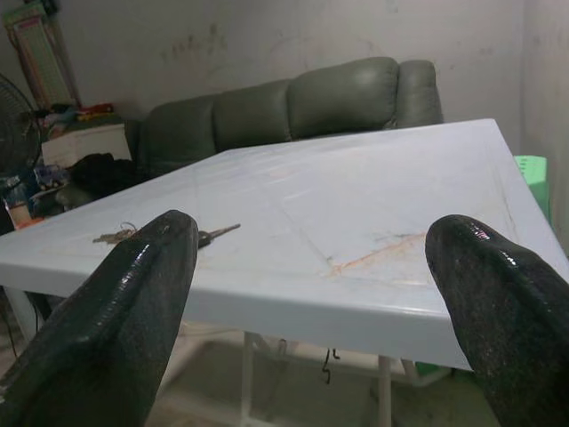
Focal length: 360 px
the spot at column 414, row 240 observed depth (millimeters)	311
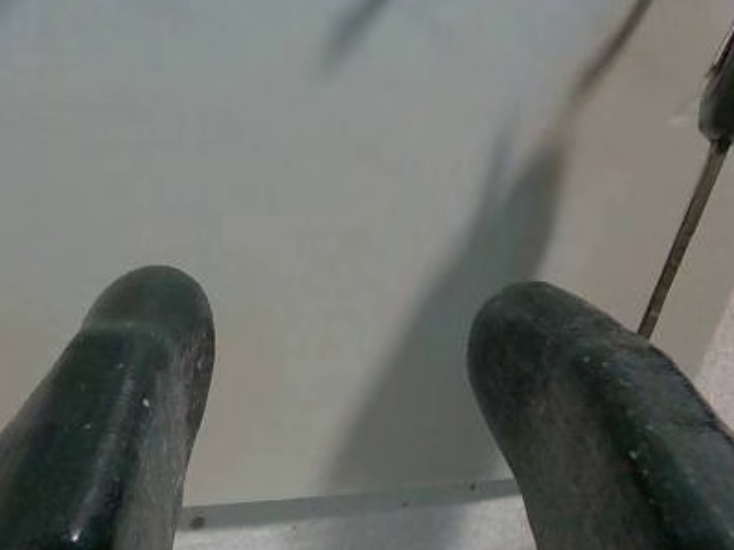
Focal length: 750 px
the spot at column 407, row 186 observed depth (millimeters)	175
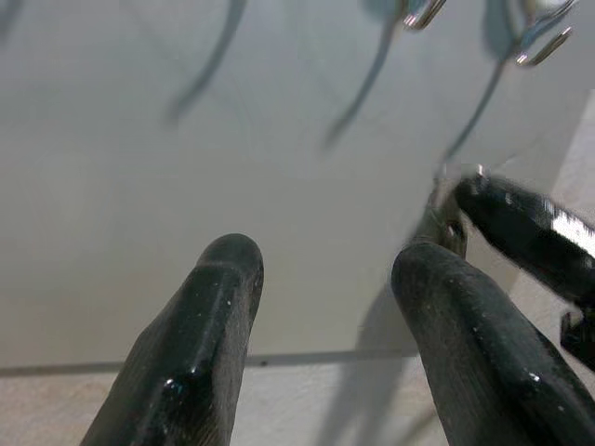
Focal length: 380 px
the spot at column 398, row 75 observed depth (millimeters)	155
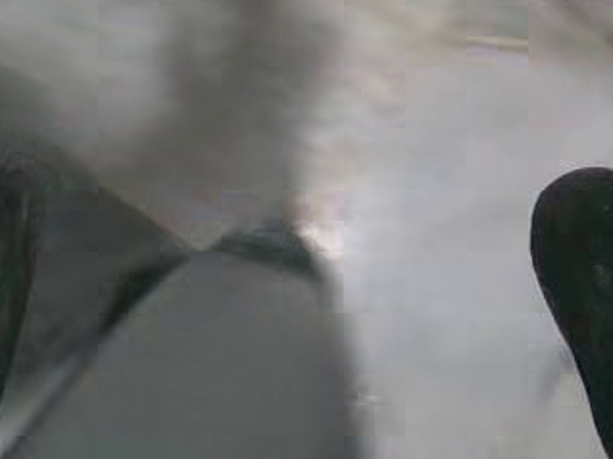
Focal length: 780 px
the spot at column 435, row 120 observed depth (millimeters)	610
